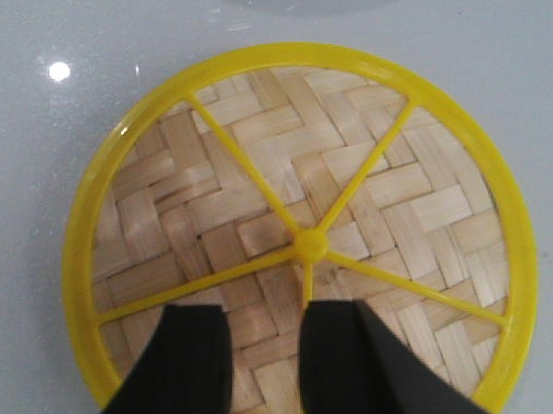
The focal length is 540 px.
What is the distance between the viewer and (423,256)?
0.25 meters

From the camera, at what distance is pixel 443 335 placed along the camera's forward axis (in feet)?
0.80

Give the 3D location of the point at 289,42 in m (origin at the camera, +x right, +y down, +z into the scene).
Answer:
(0.007, -0.085, 0.280)

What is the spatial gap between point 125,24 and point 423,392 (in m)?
0.27

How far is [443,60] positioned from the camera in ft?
1.00

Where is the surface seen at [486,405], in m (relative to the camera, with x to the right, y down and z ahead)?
(0.093, 0.088, 0.247)

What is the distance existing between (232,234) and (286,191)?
0.03 meters

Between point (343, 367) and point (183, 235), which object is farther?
point (183, 235)

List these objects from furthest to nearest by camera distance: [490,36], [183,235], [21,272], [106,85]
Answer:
[490,36]
[106,85]
[21,272]
[183,235]

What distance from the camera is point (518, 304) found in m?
0.26

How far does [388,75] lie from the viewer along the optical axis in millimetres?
277

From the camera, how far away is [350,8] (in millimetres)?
309

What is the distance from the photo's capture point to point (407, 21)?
12.22 inches

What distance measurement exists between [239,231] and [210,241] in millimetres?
13

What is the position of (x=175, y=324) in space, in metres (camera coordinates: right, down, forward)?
(-0.019, 0.022, 0.100)

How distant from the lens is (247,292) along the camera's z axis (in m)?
0.23

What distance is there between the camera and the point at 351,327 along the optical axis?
0.10m

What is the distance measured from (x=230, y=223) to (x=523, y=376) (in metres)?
0.16

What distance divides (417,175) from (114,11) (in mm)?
186

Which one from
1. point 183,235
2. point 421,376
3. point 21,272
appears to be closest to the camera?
point 421,376

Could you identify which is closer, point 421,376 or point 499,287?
point 421,376

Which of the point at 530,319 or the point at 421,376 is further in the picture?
the point at 530,319

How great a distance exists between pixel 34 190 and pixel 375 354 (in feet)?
0.75
